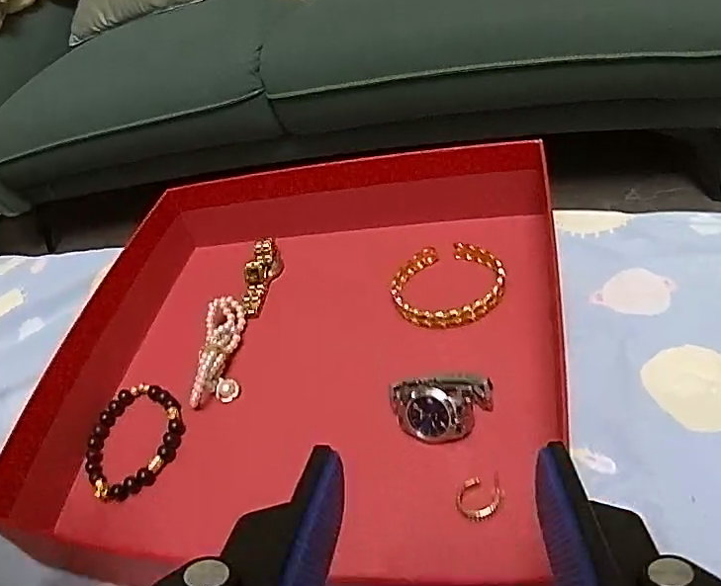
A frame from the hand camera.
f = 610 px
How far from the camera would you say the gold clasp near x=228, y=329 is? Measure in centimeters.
31.8

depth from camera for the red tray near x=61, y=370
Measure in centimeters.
28.0

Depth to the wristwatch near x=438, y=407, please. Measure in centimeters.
23.9

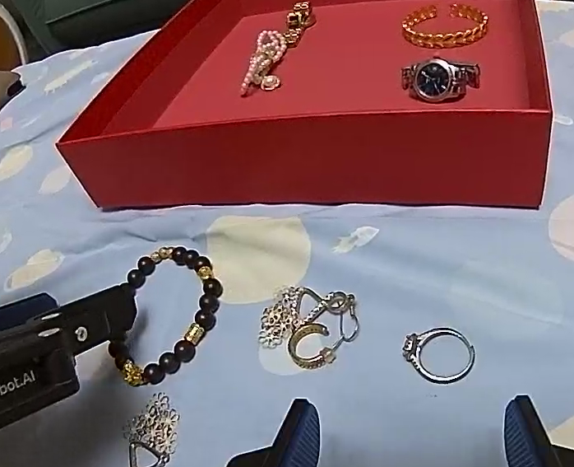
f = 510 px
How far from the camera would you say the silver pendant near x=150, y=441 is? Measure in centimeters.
17.5

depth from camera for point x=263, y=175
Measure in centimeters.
22.4

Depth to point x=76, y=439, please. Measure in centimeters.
18.6

